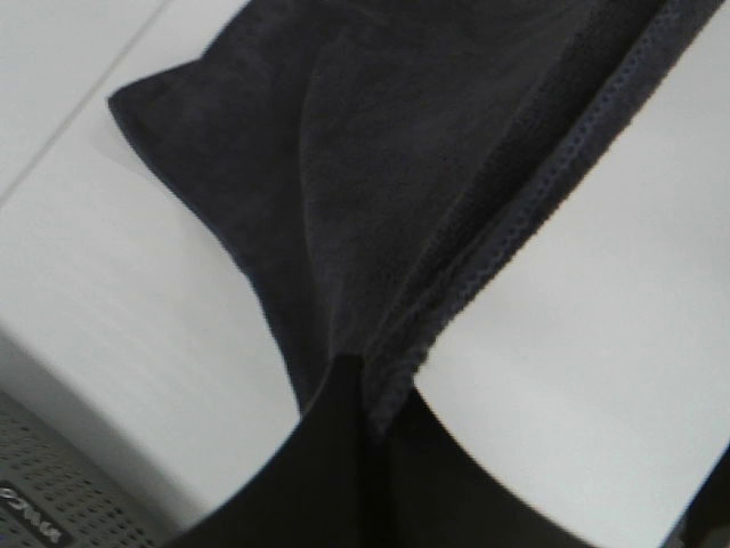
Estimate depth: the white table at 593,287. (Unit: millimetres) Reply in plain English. The estimated depth of the white table at 593,287 from the camera is 412 millimetres.
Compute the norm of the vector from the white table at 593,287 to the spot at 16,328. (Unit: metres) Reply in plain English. The segment joining the white table at 593,287 and the spot at 16,328 has a length of 0.45 metres.
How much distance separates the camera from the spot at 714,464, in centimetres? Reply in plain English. The distance from the camera to the spot at 714,464 is 39 centimetres.
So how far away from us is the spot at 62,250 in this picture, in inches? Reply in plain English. The camera is separated from the spot at 62,250 by 18 inches.
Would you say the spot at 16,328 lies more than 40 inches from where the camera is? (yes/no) No.
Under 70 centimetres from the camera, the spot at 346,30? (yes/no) Yes.
